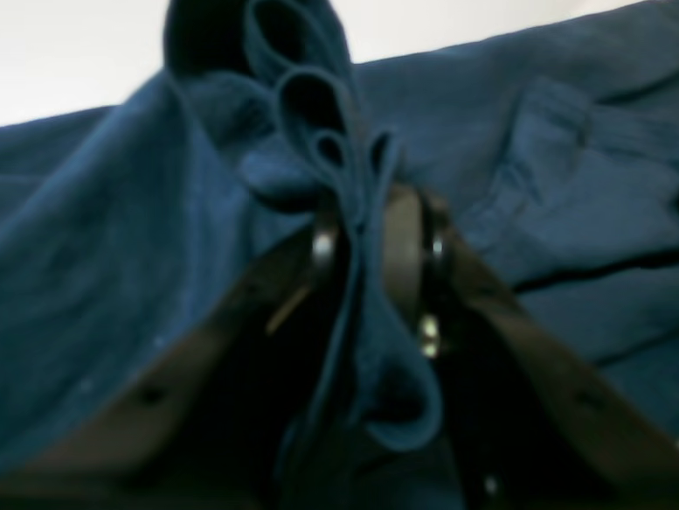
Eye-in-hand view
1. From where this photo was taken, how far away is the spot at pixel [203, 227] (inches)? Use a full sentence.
Looking through the camera, the spot at pixel [203, 227] is about 6.2 inches away.
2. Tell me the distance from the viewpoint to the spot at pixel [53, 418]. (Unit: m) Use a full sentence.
Looking through the camera, the spot at pixel [53, 418] is about 0.147 metres away.
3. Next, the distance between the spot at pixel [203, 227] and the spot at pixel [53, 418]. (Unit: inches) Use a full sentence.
In the real scene, the spot at pixel [203, 227] and the spot at pixel [53, 418] are separated by 2.8 inches, point to point.
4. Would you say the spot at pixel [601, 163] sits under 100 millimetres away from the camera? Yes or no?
No
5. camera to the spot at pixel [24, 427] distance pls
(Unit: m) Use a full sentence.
The spot at pixel [24, 427] sits 0.145 metres from the camera.
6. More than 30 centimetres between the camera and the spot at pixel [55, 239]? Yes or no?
No
